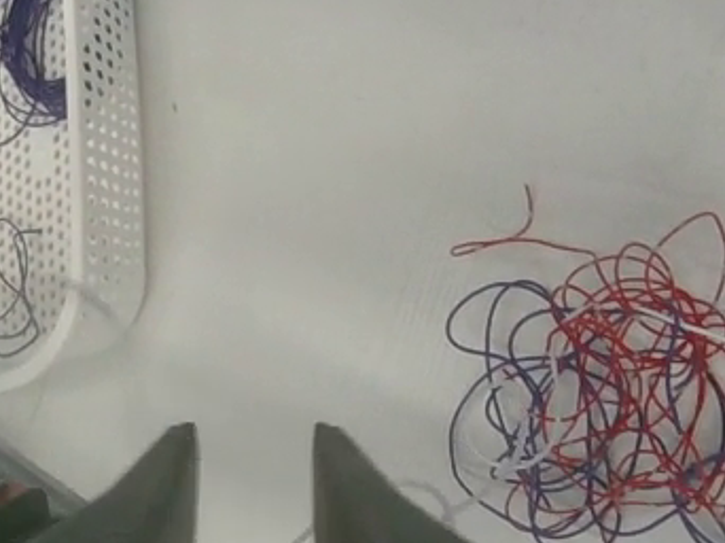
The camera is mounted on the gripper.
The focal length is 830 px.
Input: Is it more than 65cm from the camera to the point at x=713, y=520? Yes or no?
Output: No.
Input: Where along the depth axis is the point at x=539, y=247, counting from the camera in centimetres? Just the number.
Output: 42.3
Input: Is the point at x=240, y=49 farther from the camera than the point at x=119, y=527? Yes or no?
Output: Yes.
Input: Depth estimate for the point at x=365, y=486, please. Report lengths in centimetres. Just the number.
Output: 11.3
